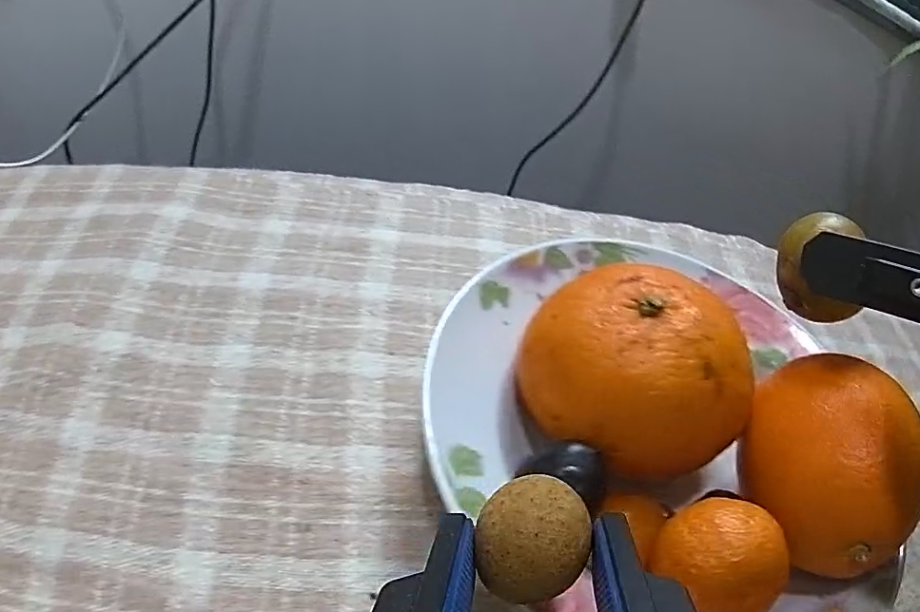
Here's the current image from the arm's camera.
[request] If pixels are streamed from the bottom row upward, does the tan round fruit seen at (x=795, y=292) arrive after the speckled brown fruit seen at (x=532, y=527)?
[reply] Yes
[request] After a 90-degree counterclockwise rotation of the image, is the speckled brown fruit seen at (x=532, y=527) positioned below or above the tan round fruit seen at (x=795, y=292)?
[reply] Below
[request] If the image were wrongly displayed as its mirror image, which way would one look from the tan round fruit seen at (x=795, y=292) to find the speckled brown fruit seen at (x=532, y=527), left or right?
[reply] Right
